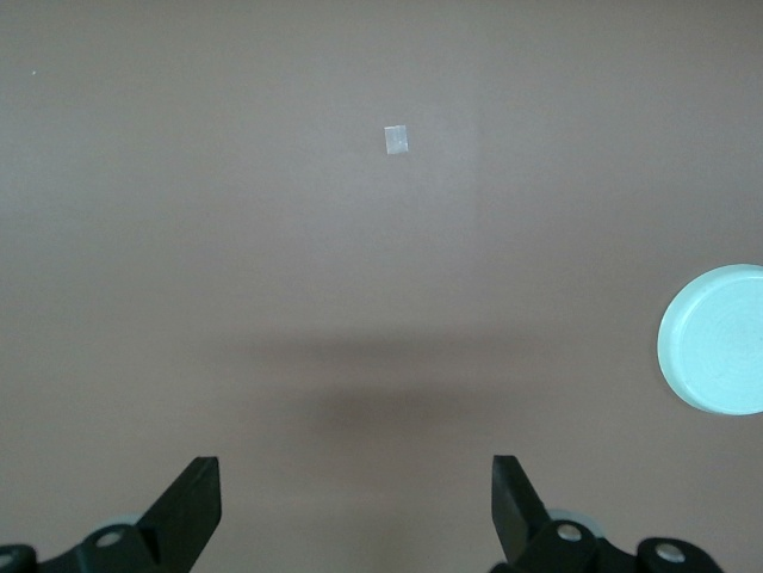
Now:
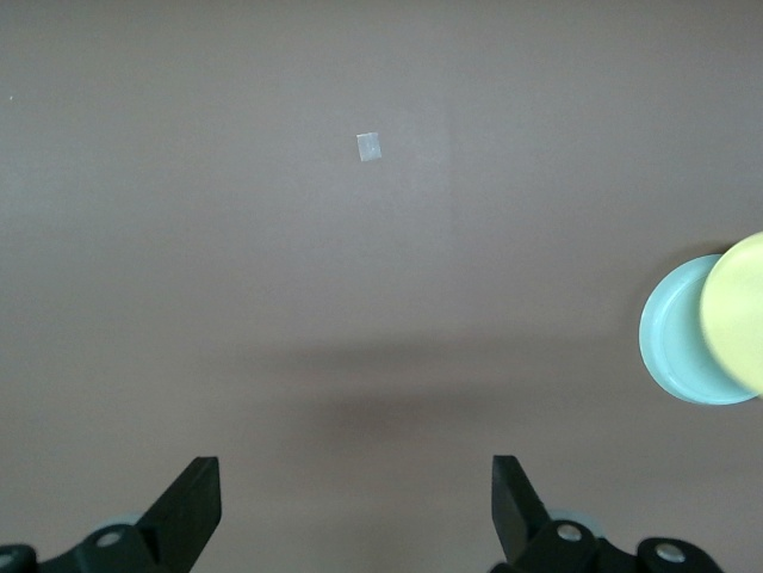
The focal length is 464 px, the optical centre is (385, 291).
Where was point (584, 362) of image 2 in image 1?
[601, 366]
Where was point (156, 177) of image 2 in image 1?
[178, 160]
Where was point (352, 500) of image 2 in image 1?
[361, 494]
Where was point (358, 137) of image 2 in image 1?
[385, 130]
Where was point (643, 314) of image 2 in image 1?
[662, 321]
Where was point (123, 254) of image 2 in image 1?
[141, 237]
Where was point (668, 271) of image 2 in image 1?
[690, 279]
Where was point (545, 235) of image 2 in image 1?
[569, 237]
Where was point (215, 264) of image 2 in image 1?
[234, 251]
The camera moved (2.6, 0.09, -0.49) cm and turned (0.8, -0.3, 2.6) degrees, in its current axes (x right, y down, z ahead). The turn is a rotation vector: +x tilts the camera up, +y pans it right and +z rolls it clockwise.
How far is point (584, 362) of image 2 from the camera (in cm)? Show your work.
Match in image 1: (601, 366)
Lens distortion: small
Corrected for the turn = (601, 366) rotated by (-0.8, 0.3, -2.6) degrees = (608, 363)
Shift in x = 608 - 584 = 24 px
Pixels from centre = 608 - 385 = 223 px
Depth = (focal length · move right - pixels from centre · move ahead) / shift = (464 · 2.6 - 223 · (-0.49)) / 24 = (1206.4 - (-109.27)) / 24 = 1315.67 / 24 = 54.8 cm
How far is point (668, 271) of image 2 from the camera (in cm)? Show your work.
Match in image 1: (690, 279)
Lens distortion: small
Corrected for the turn = (690, 279) rotated by (-0.8, 0.3, -2.6) degrees = (693, 272)
Shift in x = 693 - 668 = 25 px
Pixels from centre = 693 - 385 = 308 px
Depth = (focal length · move right - pixels from centre · move ahead) / shift = (464 · 2.6 - 308 · (-0.49)) / 25 = (1206.4 - (-150.92)) / 25 = 1357.32 / 25 = 54.3 cm
